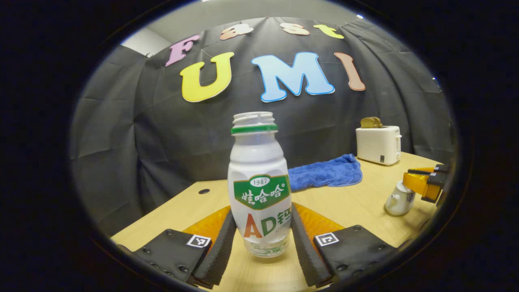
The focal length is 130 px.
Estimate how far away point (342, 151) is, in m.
0.589
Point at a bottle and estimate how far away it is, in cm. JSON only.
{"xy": [260, 193], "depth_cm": 9.0}
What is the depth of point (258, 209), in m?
0.091
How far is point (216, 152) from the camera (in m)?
0.650
